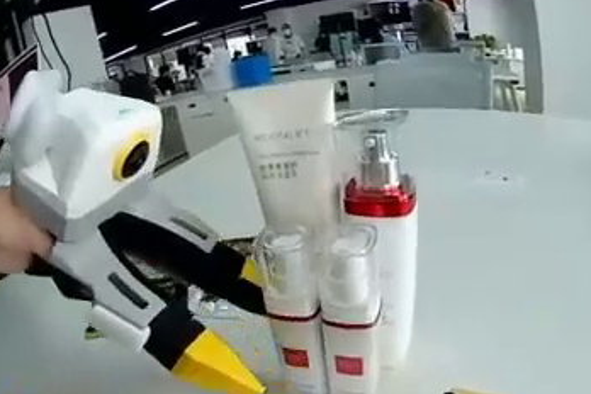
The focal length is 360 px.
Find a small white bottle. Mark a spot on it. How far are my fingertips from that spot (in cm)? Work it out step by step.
Where the fingertips would meet: pixel (282, 390), depth ≈ 12.8 cm
Small white bottle: pixel (350, 301), depth ≈ 15.8 cm
Ahead = object depth − fingertip depth = 15.8 − 12.8 = 3.0 cm
Right of the fingertips ≈ 3.4 cm
Down from the fingertips ≈ -2.9 cm
Straight-line distance = √(ahead² + right² + down²) = √(3.0² + 3.4² + (-2.9)²) = 5.4 cm
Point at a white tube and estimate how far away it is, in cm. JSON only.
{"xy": [286, 119], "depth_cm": 18.3}
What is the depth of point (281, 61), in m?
4.946
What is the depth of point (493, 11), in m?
3.312
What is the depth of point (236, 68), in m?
2.743
